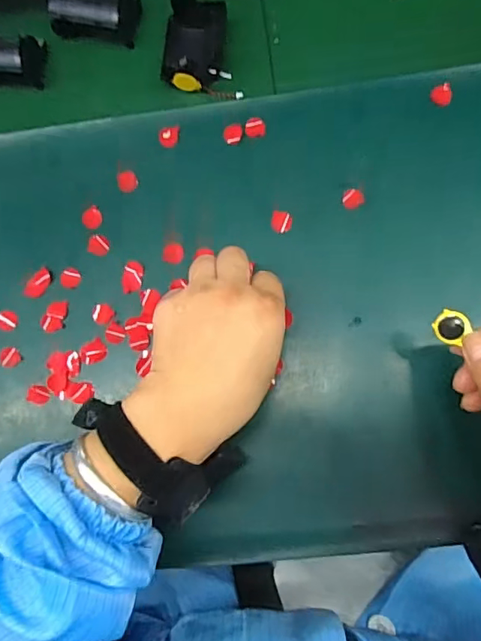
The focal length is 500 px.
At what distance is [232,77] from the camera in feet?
1.40

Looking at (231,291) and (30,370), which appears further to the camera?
(30,370)

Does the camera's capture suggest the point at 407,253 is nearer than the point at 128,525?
No

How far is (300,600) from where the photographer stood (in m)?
0.38

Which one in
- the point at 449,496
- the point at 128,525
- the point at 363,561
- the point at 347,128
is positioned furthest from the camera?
the point at 363,561

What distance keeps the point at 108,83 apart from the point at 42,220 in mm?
140

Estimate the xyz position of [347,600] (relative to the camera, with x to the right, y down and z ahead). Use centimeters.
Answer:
(8.2, 21.3, 38.1)

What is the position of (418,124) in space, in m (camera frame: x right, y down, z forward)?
(0.141, -0.155, 0.389)

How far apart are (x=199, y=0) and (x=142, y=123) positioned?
0.11 m

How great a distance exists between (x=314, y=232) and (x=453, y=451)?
0.623 feet

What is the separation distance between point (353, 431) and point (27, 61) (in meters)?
0.40

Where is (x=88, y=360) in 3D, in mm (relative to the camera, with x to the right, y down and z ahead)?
(-119, 31, 389)

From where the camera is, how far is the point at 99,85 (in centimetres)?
43.9

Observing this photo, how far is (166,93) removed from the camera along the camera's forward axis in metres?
0.42

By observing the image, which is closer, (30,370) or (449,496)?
(449,496)

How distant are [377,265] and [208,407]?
18.0 cm

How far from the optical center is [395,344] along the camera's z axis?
1.201ft

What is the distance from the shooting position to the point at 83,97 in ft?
1.44

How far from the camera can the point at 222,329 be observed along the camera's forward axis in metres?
0.28

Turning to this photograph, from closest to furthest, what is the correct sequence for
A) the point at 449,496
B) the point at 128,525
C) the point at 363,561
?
the point at 128,525 → the point at 449,496 → the point at 363,561

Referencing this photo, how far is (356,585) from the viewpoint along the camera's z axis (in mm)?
399

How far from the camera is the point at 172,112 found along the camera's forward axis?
41.1 centimetres

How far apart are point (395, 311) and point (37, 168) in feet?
1.02
